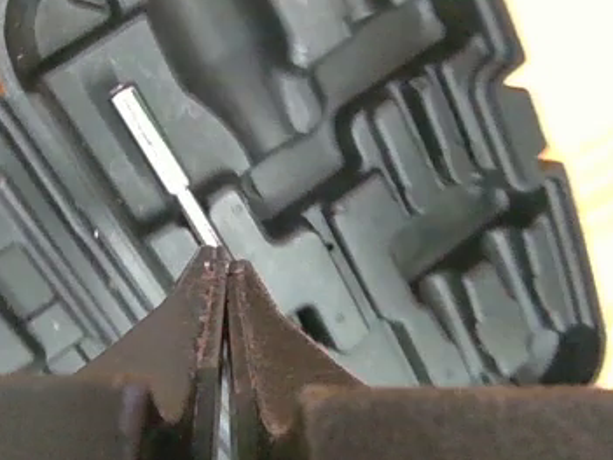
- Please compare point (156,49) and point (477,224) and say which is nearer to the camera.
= point (156,49)
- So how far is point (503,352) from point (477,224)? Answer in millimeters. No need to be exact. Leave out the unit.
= 53
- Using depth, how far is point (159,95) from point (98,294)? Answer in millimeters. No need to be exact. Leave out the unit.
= 62
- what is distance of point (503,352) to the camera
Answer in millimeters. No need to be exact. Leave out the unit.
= 279
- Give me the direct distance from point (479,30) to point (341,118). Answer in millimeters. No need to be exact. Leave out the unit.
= 53
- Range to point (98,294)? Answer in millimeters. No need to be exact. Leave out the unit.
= 201
